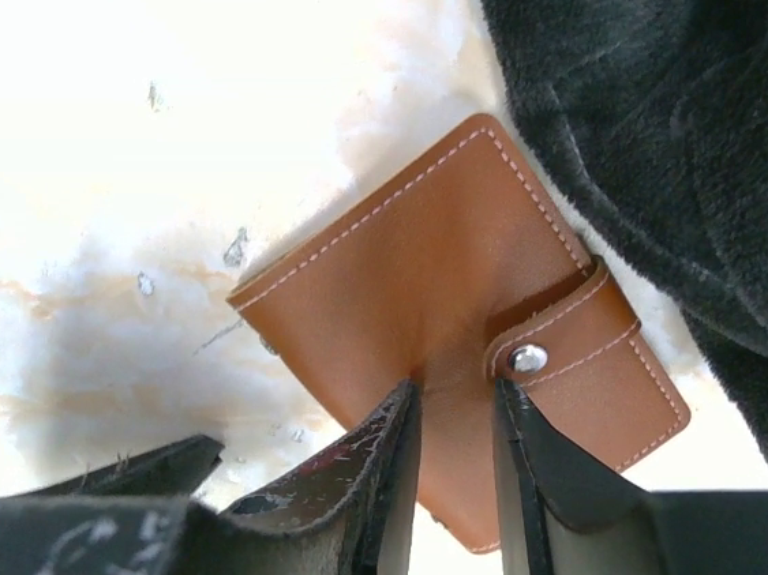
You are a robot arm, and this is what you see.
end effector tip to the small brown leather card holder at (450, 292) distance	2.5 centimeters
